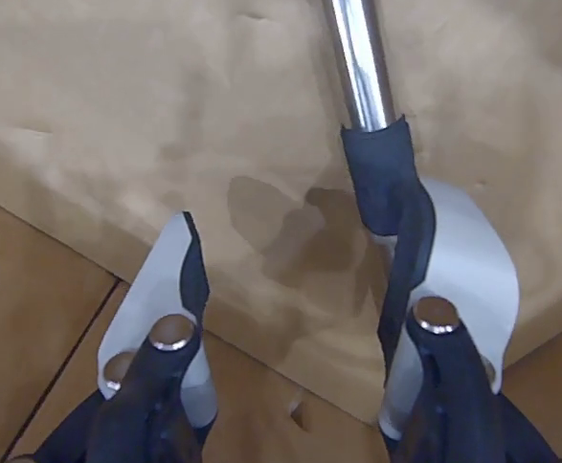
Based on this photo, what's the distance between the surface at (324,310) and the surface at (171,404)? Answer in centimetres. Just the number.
10.2
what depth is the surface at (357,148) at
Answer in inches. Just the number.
4.9
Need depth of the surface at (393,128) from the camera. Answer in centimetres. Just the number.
12.1
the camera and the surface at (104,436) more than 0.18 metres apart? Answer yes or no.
No.
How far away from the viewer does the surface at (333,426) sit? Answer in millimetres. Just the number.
202
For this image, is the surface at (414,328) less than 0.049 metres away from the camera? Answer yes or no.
No.
